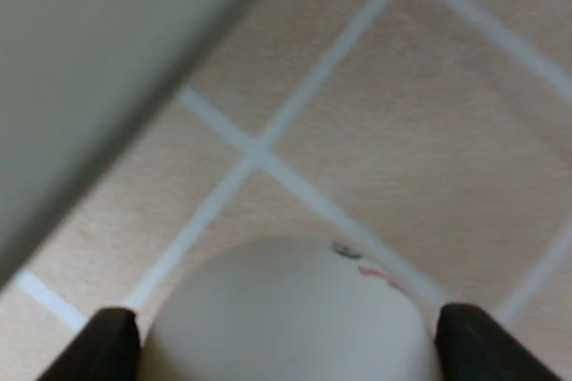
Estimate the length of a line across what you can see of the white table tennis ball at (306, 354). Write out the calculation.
Physical size ≈ 3.8 cm
Endpoints: (141, 354), (435, 354)
Size in the image = 435 − 141 = 294 px
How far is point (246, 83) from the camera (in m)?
0.139
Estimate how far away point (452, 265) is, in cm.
14.0
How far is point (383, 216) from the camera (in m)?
0.140
